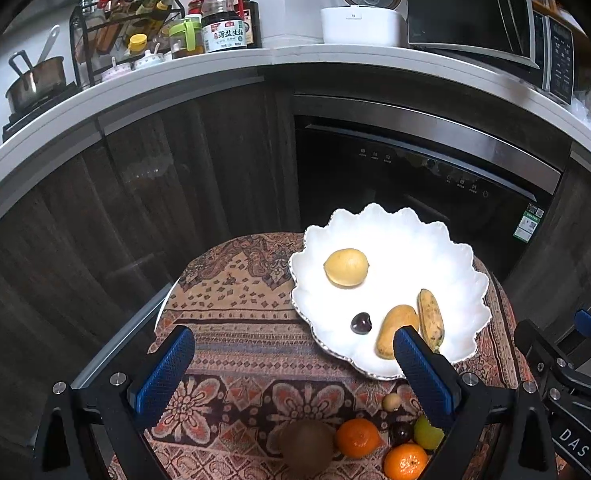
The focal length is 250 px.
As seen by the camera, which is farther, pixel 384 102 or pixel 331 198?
pixel 331 198

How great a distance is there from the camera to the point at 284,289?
14.43 inches

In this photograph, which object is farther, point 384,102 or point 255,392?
point 384,102

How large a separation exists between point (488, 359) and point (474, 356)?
2.7 cm

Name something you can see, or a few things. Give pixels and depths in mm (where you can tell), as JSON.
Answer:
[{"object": "lemon", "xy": [345, 267], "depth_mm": 328}, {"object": "mango", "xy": [391, 328]}, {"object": "kiwi", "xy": [308, 448], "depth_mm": 163}, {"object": "patterned cloth", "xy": [237, 306], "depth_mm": 344}, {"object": "small banana", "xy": [430, 319], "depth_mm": 274}, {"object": "white scalloped plate", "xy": [448, 246], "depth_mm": 342}]

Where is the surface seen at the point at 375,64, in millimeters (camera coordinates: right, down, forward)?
(139, -310, 331)

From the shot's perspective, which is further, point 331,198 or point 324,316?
point 331,198

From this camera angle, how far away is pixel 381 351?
0.253 meters

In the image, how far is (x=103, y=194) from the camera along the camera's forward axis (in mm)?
278

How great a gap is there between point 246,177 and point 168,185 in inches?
7.96

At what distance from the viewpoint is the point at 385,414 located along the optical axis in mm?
218

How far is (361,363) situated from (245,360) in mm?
145

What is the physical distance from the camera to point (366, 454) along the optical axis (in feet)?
0.562

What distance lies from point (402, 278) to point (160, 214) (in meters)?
0.422

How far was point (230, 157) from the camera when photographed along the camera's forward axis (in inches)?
18.93

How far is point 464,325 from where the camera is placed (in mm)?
257

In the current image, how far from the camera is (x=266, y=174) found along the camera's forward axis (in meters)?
0.603

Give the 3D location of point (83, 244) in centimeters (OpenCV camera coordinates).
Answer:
(-31.9, -0.1, 26.7)
